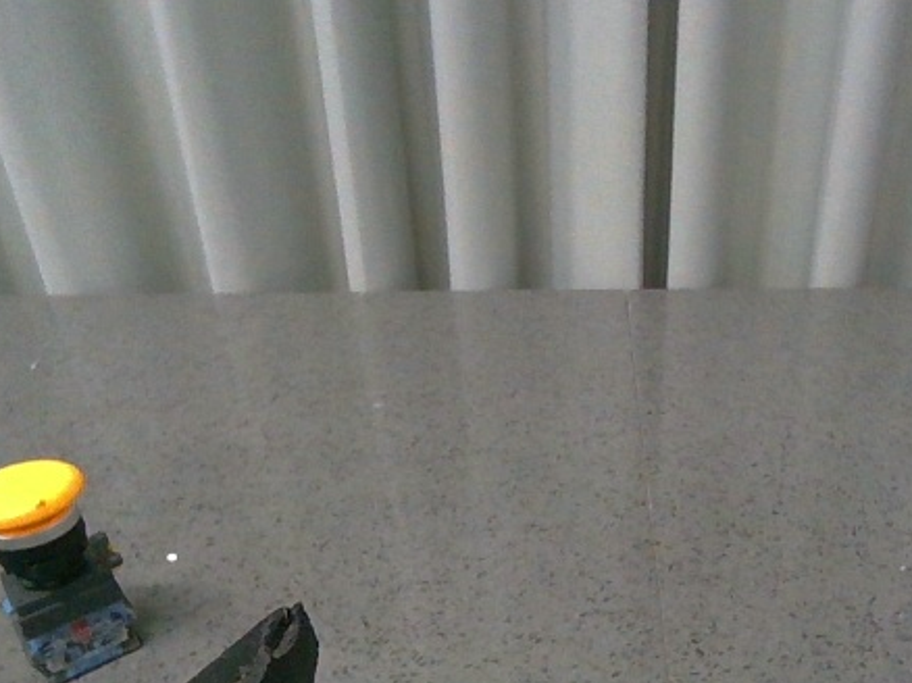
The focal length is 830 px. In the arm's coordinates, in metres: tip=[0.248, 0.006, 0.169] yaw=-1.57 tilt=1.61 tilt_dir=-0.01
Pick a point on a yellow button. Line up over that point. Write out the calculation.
Yellow button: at (17, 498)
Spot straight below the gripper: below the picture
Error right in the picture ≈ -0.193 m
Error up in the picture ≈ 0.159 m
Picture right, in the arm's axes = (cos(yaw), sin(yaw)) = (cos(-1.57), sin(-1.57)) = (0.001, -1.000)
Picture up, in the arm's axes = (-sin(yaw), cos(yaw)) = (1.000, 0.001)
Move = error right × picture right + error up × picture up = -0.193 × (0.001, -1.000) + 0.159 × (1.000, 0.001) = (0.159, 0.193) m
New position = tip + move = (0.248, 0.006) + (0.159, 0.193) = (0.407, 0.199) m
Length of the move = √(0.159² + 0.193²) = 0.250 m
Lined up before the move (within 0.02 m)? 0.250 ≥ 0.02, so no
